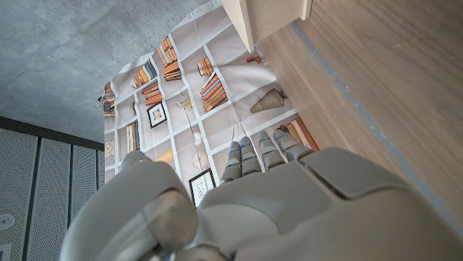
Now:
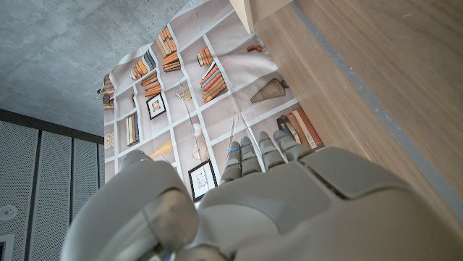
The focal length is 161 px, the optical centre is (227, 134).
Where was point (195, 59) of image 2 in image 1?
[196, 69]
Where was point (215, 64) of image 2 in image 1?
[216, 74]
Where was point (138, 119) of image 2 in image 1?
[139, 127]
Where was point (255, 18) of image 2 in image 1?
[256, 39]
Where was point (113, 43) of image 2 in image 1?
[114, 52]
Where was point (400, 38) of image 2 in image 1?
[392, 65]
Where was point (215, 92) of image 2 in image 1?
[215, 101]
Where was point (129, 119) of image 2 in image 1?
[130, 127]
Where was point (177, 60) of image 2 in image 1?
[178, 69]
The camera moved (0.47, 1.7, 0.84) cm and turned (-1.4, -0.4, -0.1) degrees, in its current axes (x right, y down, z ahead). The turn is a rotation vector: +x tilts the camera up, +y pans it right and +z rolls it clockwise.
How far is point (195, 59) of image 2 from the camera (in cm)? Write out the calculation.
Same point in image 1: (196, 69)
Lens distortion: small, but non-square pixels can throw off triangulation
Estimated depth ~ 77.0 cm
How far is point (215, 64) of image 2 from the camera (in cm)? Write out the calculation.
Same point in image 1: (216, 74)
Lens distortion: small, but non-square pixels can throw off triangulation
Estimated depth ~ 70.3 cm
